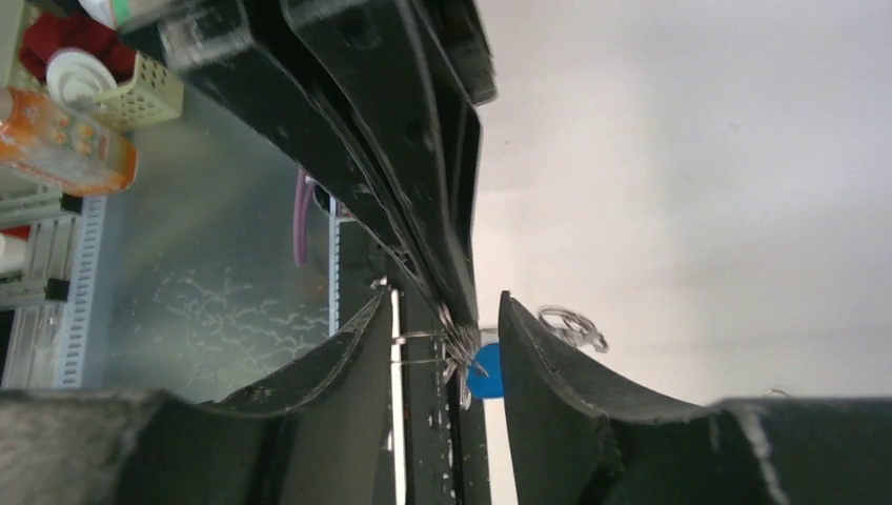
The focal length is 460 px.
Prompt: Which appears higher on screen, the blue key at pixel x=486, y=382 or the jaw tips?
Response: The jaw tips

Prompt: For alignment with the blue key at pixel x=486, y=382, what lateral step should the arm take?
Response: Right: 1.5 cm

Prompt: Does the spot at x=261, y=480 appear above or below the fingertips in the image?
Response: Below

